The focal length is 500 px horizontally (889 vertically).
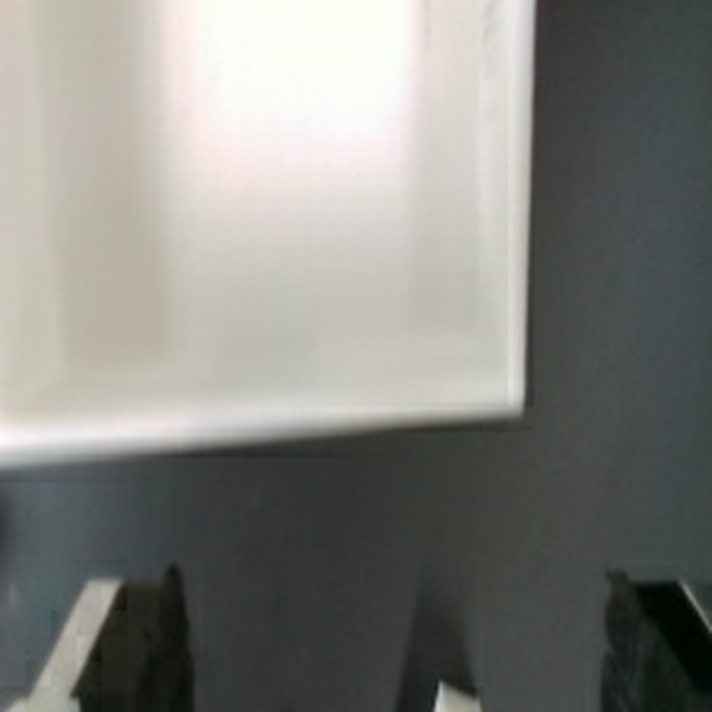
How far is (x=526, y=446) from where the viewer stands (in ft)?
0.784

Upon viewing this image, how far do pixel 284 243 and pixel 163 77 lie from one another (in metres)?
0.063

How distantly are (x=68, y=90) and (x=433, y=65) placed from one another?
154 millimetres

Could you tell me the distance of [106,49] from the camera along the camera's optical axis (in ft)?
0.687

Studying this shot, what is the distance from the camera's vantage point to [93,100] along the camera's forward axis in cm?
21.2

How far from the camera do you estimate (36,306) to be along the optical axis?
222mm

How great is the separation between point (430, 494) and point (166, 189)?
0.468 ft

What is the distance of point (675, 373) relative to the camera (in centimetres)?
23.6

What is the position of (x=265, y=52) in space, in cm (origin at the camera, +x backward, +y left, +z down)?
(-21.2, 4.0, -7.1)

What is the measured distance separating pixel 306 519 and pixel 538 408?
0.373 ft

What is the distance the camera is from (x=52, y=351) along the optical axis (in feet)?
0.739

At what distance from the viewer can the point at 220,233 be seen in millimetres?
221

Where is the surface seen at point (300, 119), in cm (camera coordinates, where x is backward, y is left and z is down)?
(-21.6, 2.6, -5.6)

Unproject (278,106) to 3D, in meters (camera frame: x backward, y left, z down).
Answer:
(-0.215, 0.035, -0.059)

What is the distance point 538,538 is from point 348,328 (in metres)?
0.110

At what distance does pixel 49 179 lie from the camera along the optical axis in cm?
21.6

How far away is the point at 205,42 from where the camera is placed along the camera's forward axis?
21.1cm

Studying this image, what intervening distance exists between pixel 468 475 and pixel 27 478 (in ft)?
0.675
